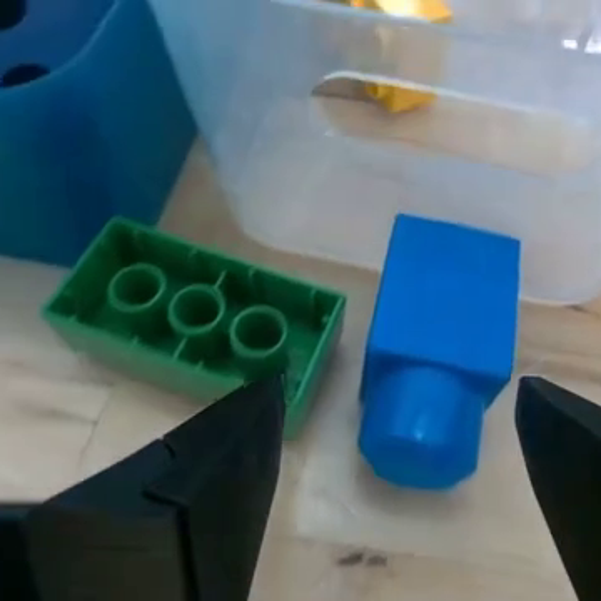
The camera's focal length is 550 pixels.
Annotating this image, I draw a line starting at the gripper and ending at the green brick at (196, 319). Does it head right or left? Left.
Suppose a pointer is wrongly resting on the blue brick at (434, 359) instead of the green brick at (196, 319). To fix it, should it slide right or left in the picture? Left.
